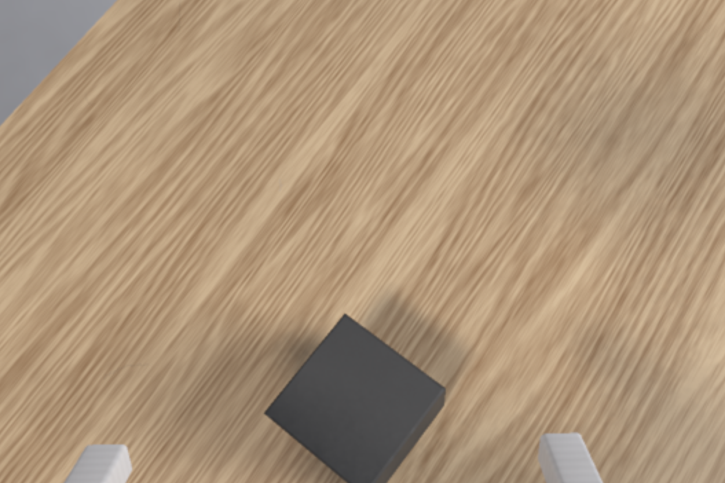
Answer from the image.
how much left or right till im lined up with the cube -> Right by 0.4 cm.
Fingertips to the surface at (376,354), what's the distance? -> 6.1 cm.
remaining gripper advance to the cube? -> 4.8 cm.
